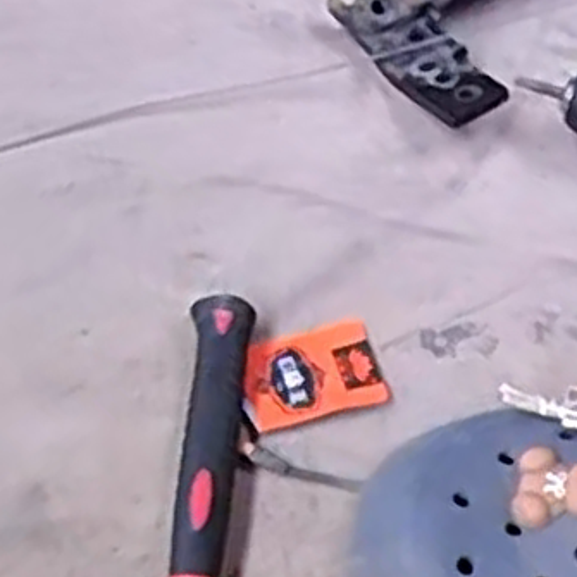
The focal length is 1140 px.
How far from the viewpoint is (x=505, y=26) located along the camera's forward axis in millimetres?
655

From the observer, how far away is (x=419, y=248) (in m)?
0.581

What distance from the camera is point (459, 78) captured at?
62.0 centimetres

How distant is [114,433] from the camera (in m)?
0.516

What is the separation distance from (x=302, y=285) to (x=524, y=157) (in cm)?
14.8

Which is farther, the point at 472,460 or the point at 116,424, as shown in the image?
the point at 116,424

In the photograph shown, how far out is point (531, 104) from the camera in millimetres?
631

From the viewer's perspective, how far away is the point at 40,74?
63.4cm

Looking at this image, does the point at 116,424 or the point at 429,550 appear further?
the point at 116,424

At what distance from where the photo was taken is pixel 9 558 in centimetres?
48.0

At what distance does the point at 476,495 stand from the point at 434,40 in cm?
29.0

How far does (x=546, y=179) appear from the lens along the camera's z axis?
0.607 metres

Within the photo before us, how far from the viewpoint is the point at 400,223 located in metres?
0.590

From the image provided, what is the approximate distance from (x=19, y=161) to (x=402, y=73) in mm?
210

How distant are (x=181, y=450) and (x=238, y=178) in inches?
6.62

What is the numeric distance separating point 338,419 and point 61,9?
0.995ft

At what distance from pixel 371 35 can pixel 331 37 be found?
0.095 feet

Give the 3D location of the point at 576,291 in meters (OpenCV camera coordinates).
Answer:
(0.141, 0.002, 0.560)

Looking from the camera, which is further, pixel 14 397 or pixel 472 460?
pixel 14 397

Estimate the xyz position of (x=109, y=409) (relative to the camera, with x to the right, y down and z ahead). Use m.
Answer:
(-0.082, 0.055, 0.522)

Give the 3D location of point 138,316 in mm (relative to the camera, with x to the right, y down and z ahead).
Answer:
(-72, 14, 551)
